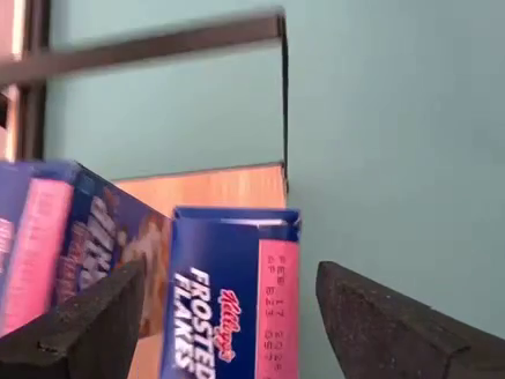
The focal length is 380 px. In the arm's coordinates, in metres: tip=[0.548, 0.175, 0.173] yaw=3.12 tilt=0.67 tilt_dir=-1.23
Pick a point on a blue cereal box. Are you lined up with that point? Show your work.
Blue cereal box: at (231, 342)
Spot straight below the gripper: (231, 276)
Error right in the picture: about -0.001 m
Error up in the picture: about -0.018 m
Picture right, in the arm's axes = (cos(yaw), sin(yaw)) = (cos(3.12), sin(3.12)) = (-1.000, 0.022)
Picture up, in the arm's axes = (-sin(yaw), cos(yaw)) = (-0.022, -1.000)
Move = error right * picture right + error up * picture up = -0.001 * (-1.000, 0.022) + (-0.018) * (-0.022, -1.000) = (0.001, 0.018) m
New position = tip + move = (0.548, 0.175) + (0.001, 0.018) = (0.549, 0.193) m
Distance to move = sqrt(0.001^2 + 0.018^2) = 0.018 m
Lined up (within 0.02 m)? 0.018 < 0.02, so yes
